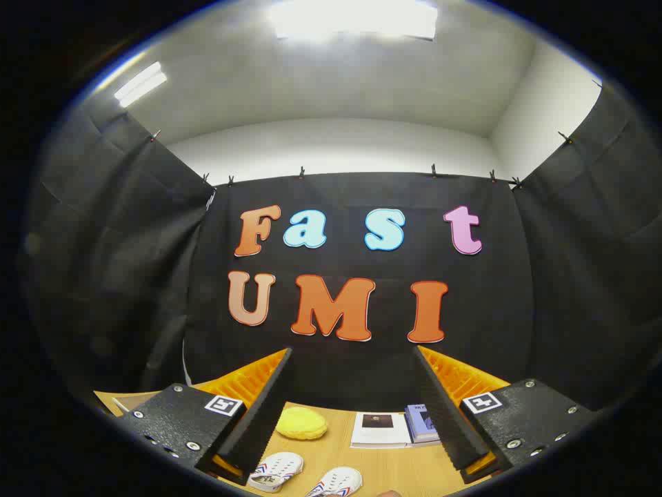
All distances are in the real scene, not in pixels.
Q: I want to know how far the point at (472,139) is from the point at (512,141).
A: Somewhere around 0.50 m.
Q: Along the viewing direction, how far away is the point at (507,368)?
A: It's about 0.64 m away.
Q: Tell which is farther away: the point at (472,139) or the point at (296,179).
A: My answer is the point at (472,139).
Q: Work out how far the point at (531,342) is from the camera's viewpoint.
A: That's 0.65 m.
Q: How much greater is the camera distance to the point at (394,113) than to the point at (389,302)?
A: Close to 1.18 m.
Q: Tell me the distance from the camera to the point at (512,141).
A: Around 1.55 m.
